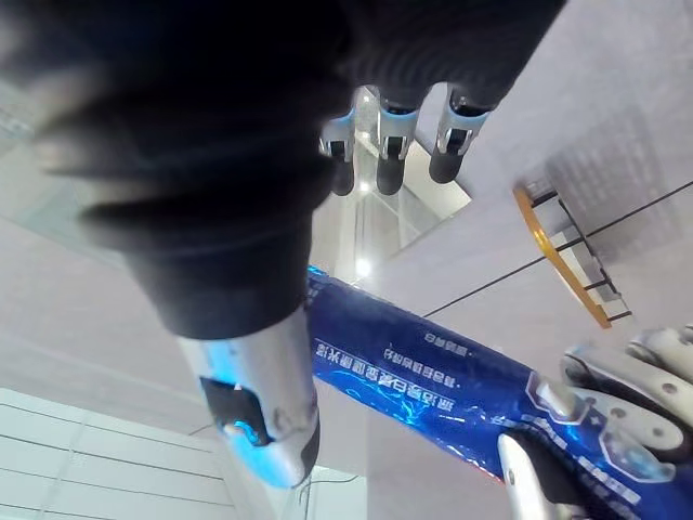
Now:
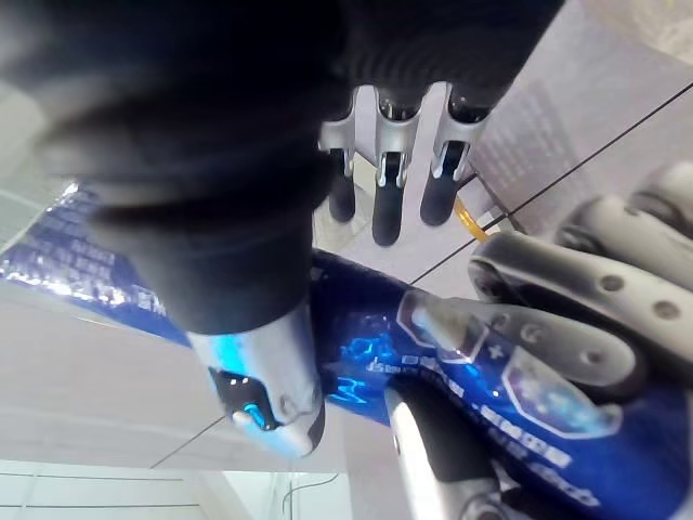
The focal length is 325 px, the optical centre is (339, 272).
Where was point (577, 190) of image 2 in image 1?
[662, 221]
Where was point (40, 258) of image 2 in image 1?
hidden
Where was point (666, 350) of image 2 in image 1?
out of view
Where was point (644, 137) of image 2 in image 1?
out of view
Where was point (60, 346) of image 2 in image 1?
[137, 308]
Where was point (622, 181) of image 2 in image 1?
out of view
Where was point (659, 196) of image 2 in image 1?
out of view
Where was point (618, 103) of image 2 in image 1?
out of view
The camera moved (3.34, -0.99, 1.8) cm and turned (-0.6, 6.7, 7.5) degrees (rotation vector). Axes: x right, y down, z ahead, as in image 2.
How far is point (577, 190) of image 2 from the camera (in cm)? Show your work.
Same point in image 1: (662, 221)
Lens distortion: small
Without the rotation = (662, 221) rotated by (0.6, -6.7, -7.5) degrees = (586, 187)
Parallax in x = 586 - 577 = 9 px, too small to triangulate
Depth ≈ 54.9 cm
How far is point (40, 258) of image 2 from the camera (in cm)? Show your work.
Same point in image 1: hidden, so can't triangulate
Depth ≈ 10.8 cm
